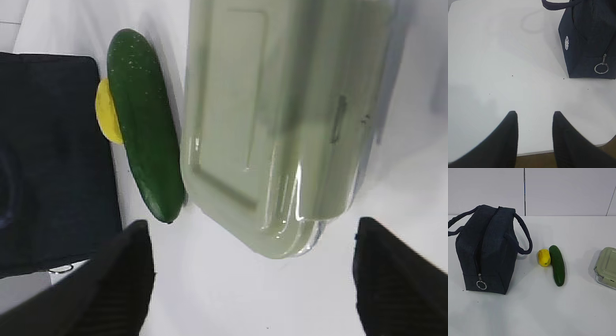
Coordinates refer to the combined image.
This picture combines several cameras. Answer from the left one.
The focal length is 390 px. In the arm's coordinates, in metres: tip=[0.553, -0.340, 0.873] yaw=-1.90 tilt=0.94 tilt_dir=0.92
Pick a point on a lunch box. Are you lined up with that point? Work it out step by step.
Lunch box: pixel (277, 114)
Spot straight below the gripper: (411, 196)
Error right in the picture: about -0.027 m
Error up in the picture: about 0.038 m
Picture right, in the arm's axes = (cos(yaw), sin(yaw)) = (cos(-1.90), sin(-1.90)) = (-0.323, -0.946)
Picture up, in the arm's axes = (-sin(yaw), cos(yaw)) = (0.946, -0.323)
Move = error right * picture right + error up * picture up = -0.027 * (-0.323, -0.946) + 0.038 * (0.946, -0.323) = (0.045, 0.013) m
New position = tip + move = (0.553, -0.340) + (0.045, 0.013) = (0.598, -0.327) m
Length of the move = sqrt(0.045^2 + 0.013^2) = 0.047 m
Lined up (within 0.02 m)? 0.047 >= 0.02, so no
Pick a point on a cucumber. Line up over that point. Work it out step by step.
Cucumber: pixel (144, 133)
Spot straight below the gripper: (411, 196)
Error right in the picture: about -0.215 m
Error up in the picture: about 0.015 m
Picture right, in the arm's axes = (cos(yaw), sin(yaw)) = (cos(-1.90), sin(-1.90)) = (-0.323, -0.946)
Picture up, in the arm's axes = (-sin(yaw), cos(yaw)) = (0.946, -0.323)
Move = error right * picture right + error up * picture up = -0.215 * (-0.323, -0.946) + 0.015 * (0.946, -0.323) = (0.084, 0.199) m
New position = tip + move = (0.553, -0.340) + (0.084, 0.199) = (0.637, -0.141) m
Length of the move = sqrt(0.084^2 + 0.199^2) = 0.216 m
Lined up already (within 0.02 m)? 0.216 >= 0.02, so no
